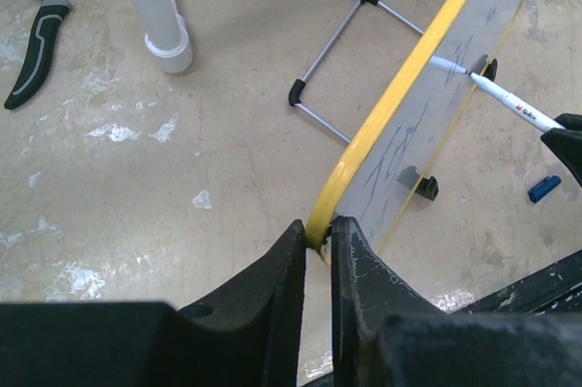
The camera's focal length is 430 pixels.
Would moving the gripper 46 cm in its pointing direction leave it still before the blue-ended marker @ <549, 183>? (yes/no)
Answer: no
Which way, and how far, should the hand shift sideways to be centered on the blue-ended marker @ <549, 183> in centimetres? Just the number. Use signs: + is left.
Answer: -22.5
